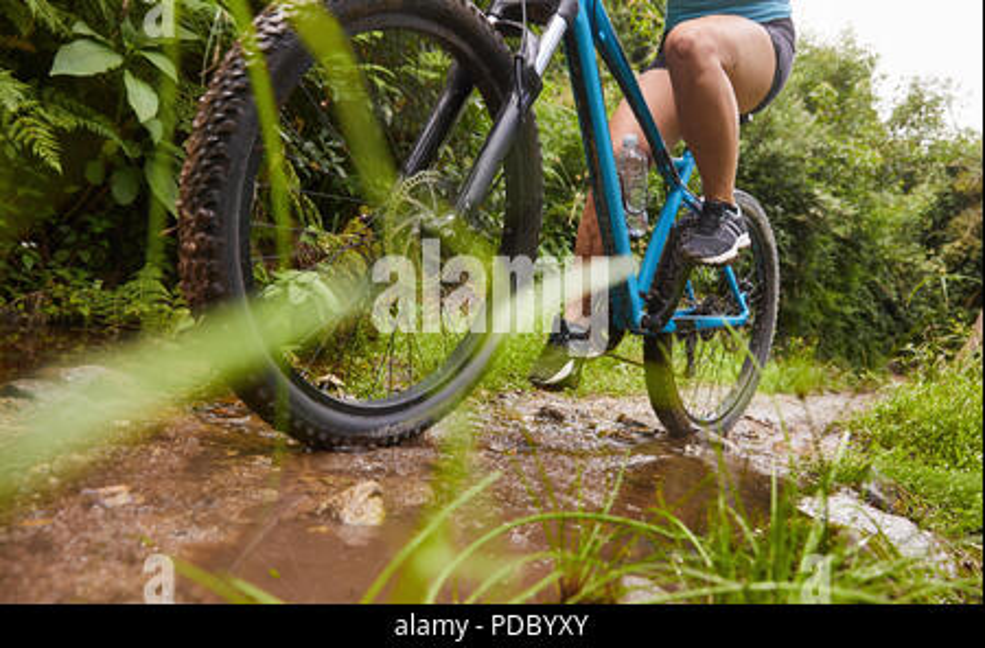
[INFO] approx. length of the bicycle rear wheel at (719, 353): 68 cm
[INFO] the bicycle rear wheel at (719, 353) distance to camera: 250 cm
